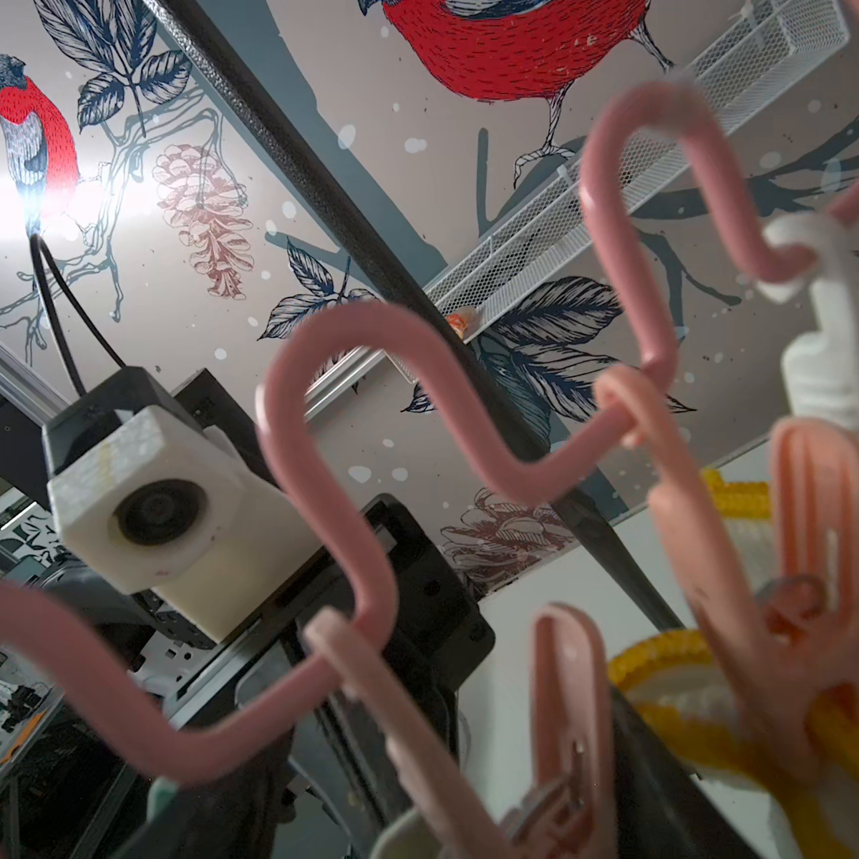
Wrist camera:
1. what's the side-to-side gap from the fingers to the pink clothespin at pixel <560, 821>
Roughly 0.022 metres right for the pink clothespin at pixel <560, 821>.
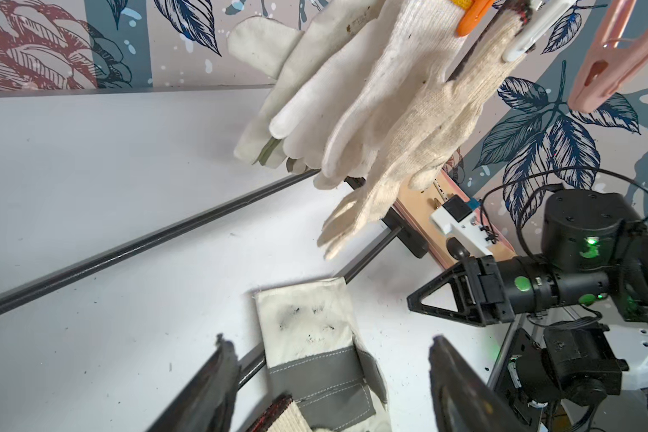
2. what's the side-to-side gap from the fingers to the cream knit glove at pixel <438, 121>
Roughly 0.077 metres right for the cream knit glove at pixel <438, 121>.
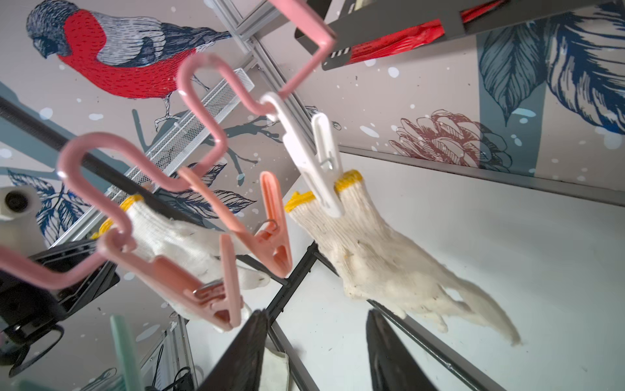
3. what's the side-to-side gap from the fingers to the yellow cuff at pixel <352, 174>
Roughly 0.023 metres right for the yellow cuff at pixel <352, 174>.
